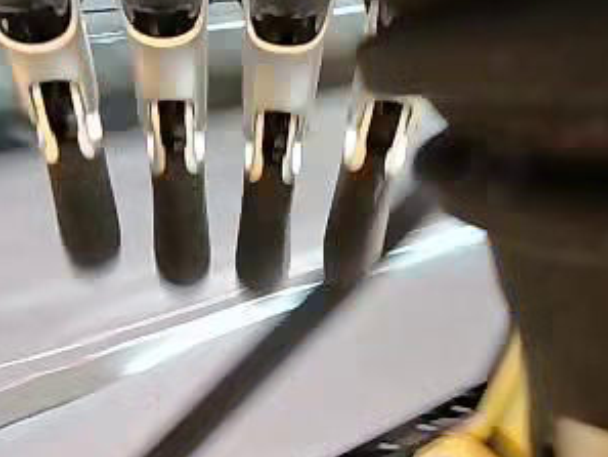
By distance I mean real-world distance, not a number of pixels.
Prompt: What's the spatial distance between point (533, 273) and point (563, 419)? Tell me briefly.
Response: 1.8 cm

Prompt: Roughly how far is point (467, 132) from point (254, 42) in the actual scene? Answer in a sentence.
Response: They're about 7.2 cm apart.

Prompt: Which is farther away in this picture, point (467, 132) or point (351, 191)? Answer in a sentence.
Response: It would be point (351, 191).

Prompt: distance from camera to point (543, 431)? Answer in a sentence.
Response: The camera is 7.9 cm from point (543, 431).

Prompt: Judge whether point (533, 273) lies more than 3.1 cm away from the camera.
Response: Yes

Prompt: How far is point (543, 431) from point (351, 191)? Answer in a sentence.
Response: I get 8.9 cm.

